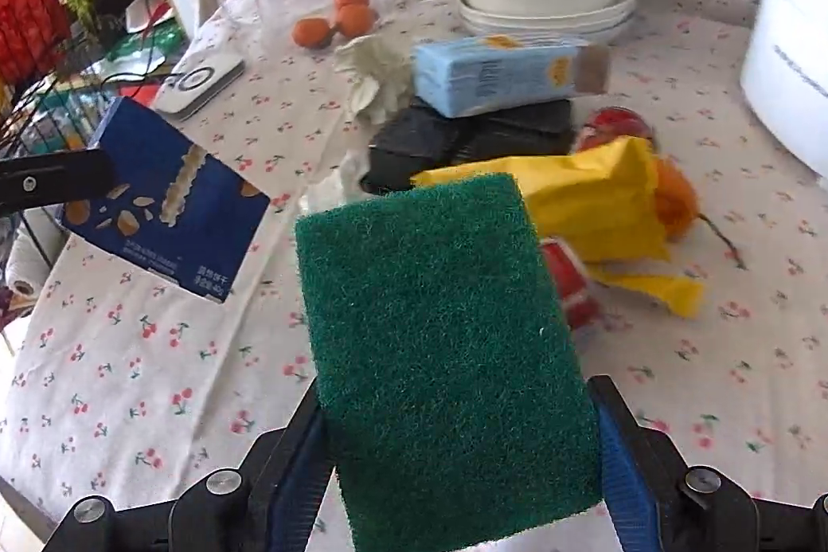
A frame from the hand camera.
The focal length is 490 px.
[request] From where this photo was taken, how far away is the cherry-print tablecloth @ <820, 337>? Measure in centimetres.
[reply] approx. 22.8 cm
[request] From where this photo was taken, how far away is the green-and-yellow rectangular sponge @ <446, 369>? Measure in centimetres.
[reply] approx. 10.4 cm
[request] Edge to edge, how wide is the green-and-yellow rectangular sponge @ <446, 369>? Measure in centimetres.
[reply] approx. 5.8 cm
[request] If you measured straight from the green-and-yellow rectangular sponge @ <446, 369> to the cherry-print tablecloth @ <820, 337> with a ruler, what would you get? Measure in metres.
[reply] approx. 0.246 m
